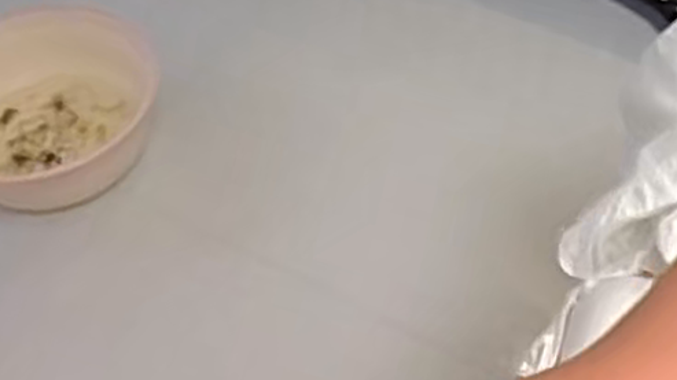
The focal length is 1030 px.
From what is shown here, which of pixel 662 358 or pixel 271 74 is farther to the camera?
pixel 271 74

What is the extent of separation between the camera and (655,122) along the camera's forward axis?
0.882 metres

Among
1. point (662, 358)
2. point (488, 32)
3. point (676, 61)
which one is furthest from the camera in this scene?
point (488, 32)

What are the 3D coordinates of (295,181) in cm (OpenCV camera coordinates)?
(-6.1, -1.2, 150.0)

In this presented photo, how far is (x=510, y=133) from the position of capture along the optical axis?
1675 millimetres

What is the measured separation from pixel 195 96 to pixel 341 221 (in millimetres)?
276

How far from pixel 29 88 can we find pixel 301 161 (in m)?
0.413

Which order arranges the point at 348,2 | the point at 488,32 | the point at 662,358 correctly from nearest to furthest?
the point at 662,358 → the point at 488,32 → the point at 348,2

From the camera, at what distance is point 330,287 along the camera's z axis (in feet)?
4.981

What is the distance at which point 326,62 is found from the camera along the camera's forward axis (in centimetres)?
195.9

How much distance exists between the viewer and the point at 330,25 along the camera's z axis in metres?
1.940

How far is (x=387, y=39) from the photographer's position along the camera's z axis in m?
1.857

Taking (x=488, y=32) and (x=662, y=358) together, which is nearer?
(x=662, y=358)

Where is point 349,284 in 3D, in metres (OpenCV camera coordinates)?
(0.017, 0.140, 1.528)

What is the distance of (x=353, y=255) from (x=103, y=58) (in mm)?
482

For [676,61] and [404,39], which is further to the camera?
[404,39]

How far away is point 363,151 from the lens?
148.1 cm

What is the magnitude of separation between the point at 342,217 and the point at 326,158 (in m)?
0.090

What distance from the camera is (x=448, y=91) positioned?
1.751 meters

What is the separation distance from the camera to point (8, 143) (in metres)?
1.472

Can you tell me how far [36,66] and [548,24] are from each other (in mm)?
781

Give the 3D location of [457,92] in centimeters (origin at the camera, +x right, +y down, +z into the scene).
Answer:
(20.5, -16.7, 174.5)

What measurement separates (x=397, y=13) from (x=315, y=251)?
54.3cm
